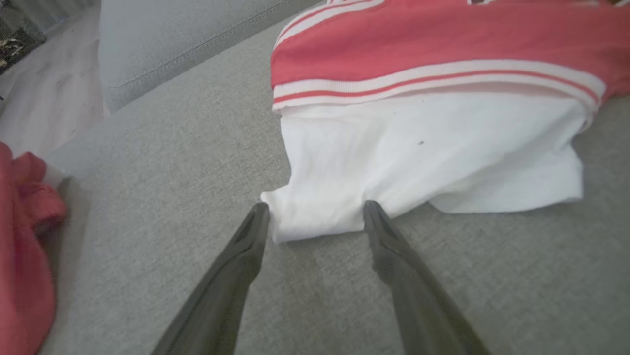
Query: Estimate how far from the lens pixel (309, 337) is. Tell me briefly.
Result: Seen from the camera, pixel (309, 337) lies at a depth of 0.089 metres.
Query: Depth of the white sleeve near (418, 152) from the viewer? Tell me briefly.
Result: From the viewpoint of this photo, the white sleeve near (418, 152) is 0.102 metres away.
Query: Tell which is farther away: pixel (78, 244) or pixel (536, 312). Tell me briefly.
Result: Comparing how far pixel (78, 244) and pixel (536, 312) are from the camera, the farther is pixel (78, 244).
Query: How far away from the viewer does pixel (395, 35) sit? Tell me briefly.
Result: The range from the camera to pixel (395, 35) is 0.131 metres.
Query: Find the distance between pixel (395, 35) and the white sleeve near (418, 152). Tell me briefly.
Result: Going straight from pixel (395, 35) to the white sleeve near (418, 152) covers 0.075 metres.
Query: What's the z-distance of pixel (95, 324) from the camera? Tell me briefly.
Result: In camera coordinates, pixel (95, 324) has a depth of 0.106 metres.
Query: Tell me the distance between pixel (207, 331) and pixel (78, 244). Tell me briefly.
Result: A string stretched from pixel (207, 331) to pixel (78, 244) would measure 0.133 metres.
